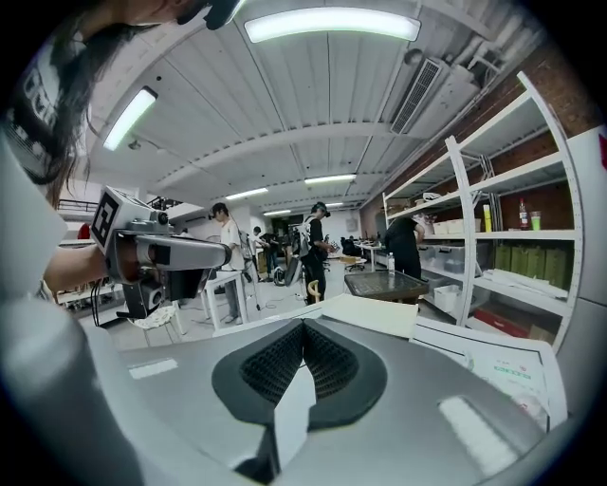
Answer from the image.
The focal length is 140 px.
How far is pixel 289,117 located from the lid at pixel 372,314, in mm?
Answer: Around 2522 mm
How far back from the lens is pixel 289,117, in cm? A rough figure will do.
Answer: Around 170 cm
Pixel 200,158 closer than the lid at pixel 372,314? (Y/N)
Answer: N
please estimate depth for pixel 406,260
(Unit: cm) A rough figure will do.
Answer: Around 152 cm
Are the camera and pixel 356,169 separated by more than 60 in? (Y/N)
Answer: Y
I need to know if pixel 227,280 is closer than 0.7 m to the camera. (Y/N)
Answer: N
